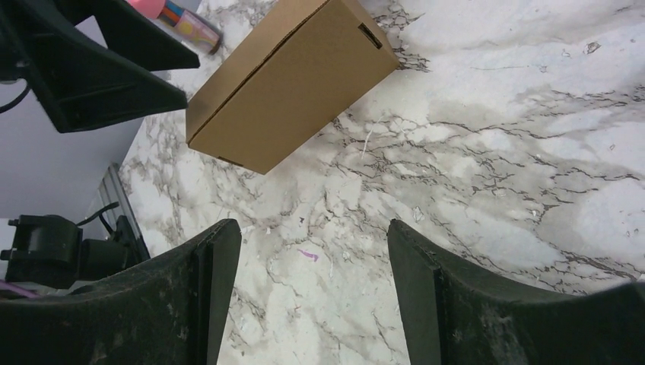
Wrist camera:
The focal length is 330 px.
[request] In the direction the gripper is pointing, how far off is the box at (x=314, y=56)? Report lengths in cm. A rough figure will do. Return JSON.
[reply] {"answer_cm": 16}
